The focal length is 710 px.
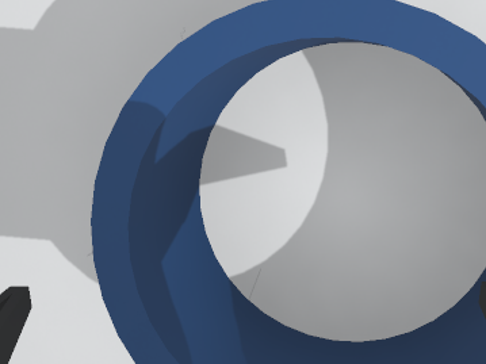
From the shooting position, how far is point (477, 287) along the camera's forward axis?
6.64 inches

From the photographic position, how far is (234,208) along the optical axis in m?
0.184

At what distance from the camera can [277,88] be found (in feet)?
0.577

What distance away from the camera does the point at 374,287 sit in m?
0.179

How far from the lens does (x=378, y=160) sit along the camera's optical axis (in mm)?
173

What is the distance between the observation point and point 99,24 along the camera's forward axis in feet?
0.602

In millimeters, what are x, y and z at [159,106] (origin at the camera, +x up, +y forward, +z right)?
(14, 133, -16)

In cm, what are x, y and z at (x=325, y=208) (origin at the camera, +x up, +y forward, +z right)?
(-0.7, 17.8, 2.1)

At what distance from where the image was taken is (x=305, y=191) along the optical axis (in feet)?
0.586

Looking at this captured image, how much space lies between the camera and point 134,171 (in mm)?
136

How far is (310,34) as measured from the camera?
12.4 cm
